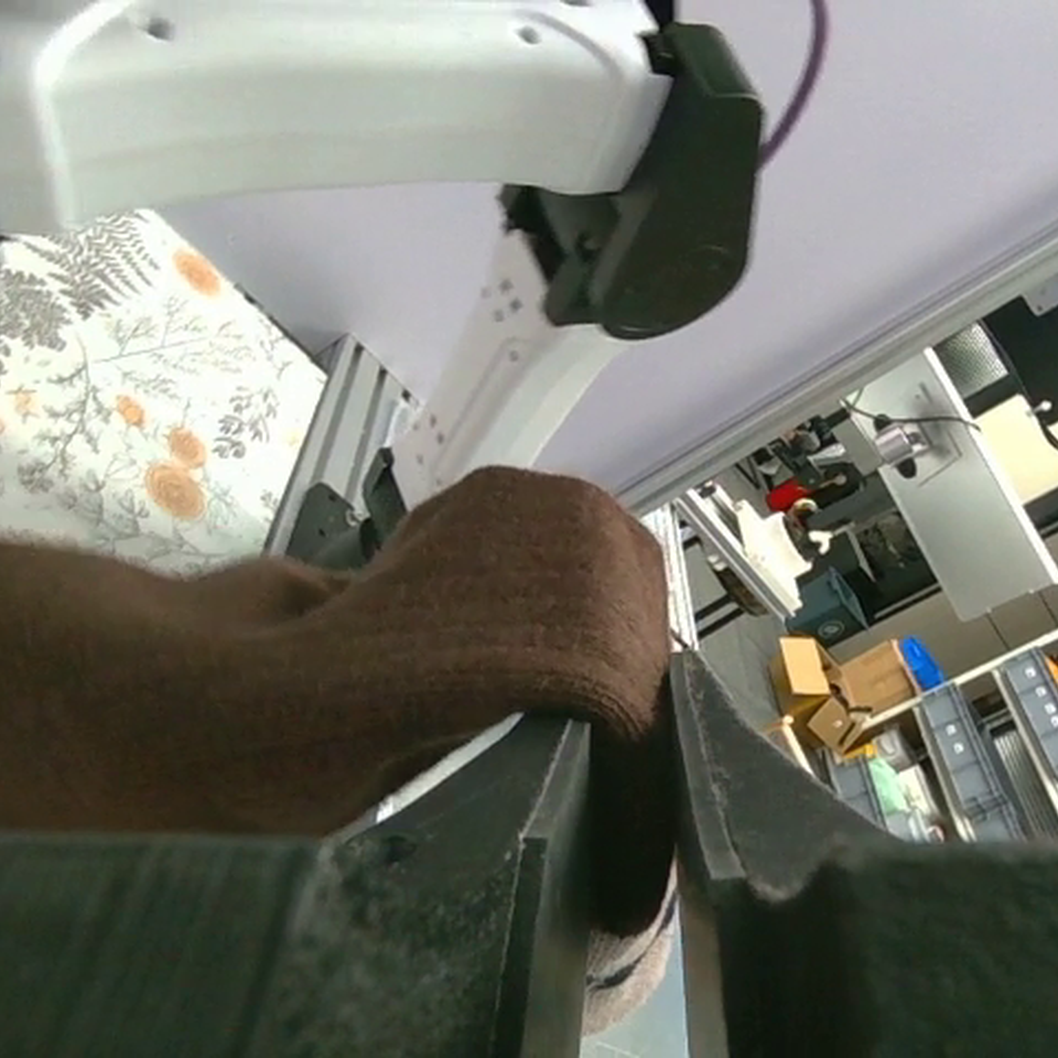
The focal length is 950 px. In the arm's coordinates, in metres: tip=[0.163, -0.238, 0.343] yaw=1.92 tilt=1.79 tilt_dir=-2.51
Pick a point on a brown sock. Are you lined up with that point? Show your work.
Brown sock: pixel (281, 682)
Where the gripper would land, going straight down: left of the image
Error right in the image ≈ -0.037 m, ignoring height (the point only appears right of the landing spot because of the viewpoint)
Error up in the image ≈ -0.017 m
Image right, in the arm's axes = (cos(yaw), sin(yaw)) = (cos(1.92), sin(1.92)) = (-0.342, 0.940)
Image up, in the arm's axes = (-sin(yaw), cos(yaw)) = (-0.940, -0.342)
Move = error right × image right + error up × image up = -0.037 × (-0.342, 0.940) + (-0.017) × (-0.940, -0.342) = (0.029, -0.029) m
Goal = tip + move = (0.163, -0.238) + (0.029, -0.029) = (0.192, -0.267) m
Length of the move = √(0.029² + (-0.029)²) = 0.041 m
Lined up (within 0.02 m)? 0.041 ≥ 0.02, so no
